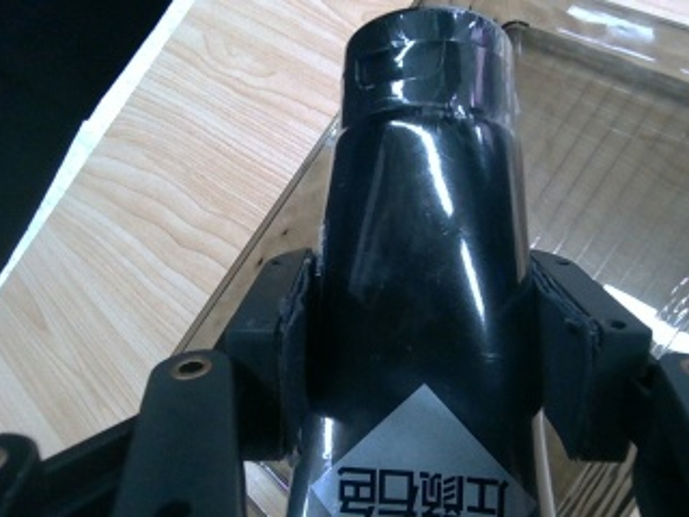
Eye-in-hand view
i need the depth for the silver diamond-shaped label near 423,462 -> Around 7.3 cm.
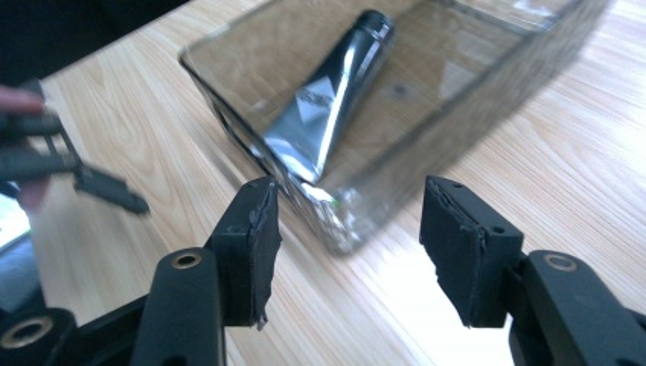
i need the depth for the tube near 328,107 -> Around 23.7 cm.
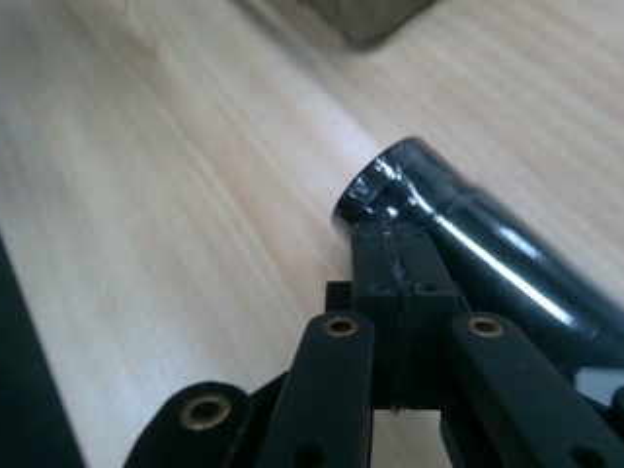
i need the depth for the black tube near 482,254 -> Around 9.8 cm.
